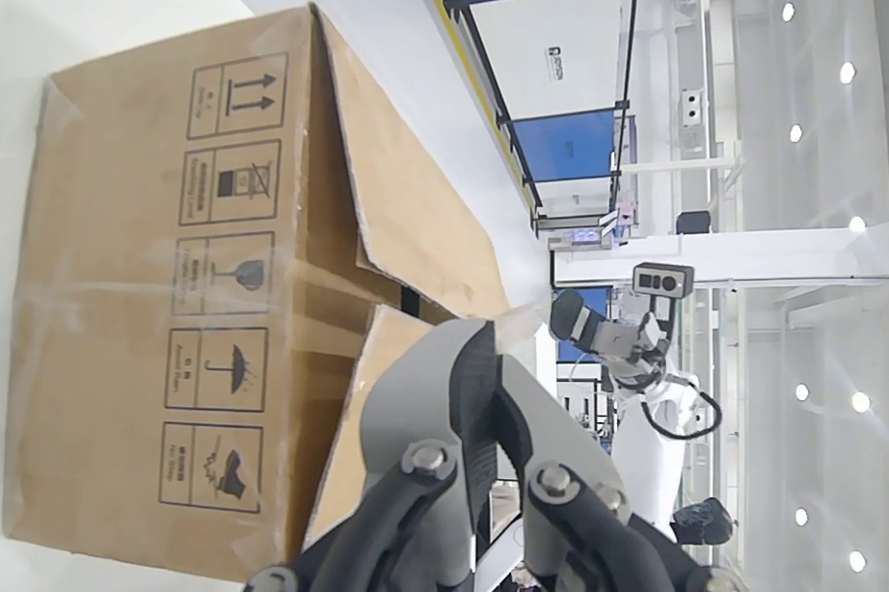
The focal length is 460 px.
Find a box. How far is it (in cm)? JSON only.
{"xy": [238, 215], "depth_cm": 18.3}
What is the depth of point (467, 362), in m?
0.11
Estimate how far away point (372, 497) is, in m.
0.09
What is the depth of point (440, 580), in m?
0.10
